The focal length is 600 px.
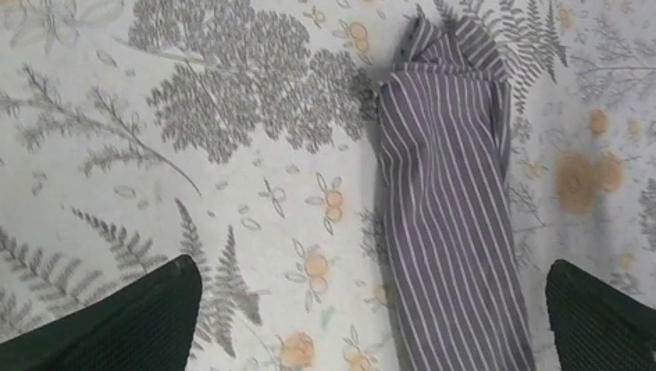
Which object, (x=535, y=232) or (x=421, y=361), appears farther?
(x=535, y=232)

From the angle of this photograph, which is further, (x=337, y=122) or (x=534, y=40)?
(x=534, y=40)

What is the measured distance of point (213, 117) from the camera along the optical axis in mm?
293

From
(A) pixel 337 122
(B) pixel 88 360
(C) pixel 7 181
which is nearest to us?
(B) pixel 88 360

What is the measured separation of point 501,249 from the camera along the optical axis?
1.088 feet

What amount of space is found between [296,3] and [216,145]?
0.296ft

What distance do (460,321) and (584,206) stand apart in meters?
0.157

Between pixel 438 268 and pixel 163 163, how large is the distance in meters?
0.152

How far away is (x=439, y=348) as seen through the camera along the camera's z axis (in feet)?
1.054

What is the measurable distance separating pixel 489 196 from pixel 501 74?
0.282 ft

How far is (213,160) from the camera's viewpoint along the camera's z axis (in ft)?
0.956

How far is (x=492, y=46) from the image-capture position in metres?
0.369

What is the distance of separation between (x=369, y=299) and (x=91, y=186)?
0.150m

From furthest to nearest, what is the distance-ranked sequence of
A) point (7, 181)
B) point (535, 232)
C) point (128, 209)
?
point (535, 232), point (128, 209), point (7, 181)

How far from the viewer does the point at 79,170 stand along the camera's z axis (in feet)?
0.864

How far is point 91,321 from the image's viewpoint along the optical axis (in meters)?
0.103

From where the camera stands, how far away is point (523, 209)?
0.387 meters

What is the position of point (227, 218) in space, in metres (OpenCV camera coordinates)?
(-0.047, 0.016, 0.291)

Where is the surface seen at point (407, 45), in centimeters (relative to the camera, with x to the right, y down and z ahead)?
(4.8, -8.3, 35.1)

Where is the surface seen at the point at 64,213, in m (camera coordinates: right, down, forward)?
(-0.109, 0.012, 0.259)

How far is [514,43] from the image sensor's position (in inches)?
15.63

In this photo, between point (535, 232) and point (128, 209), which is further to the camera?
point (535, 232)

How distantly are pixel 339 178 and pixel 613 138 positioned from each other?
0.244m
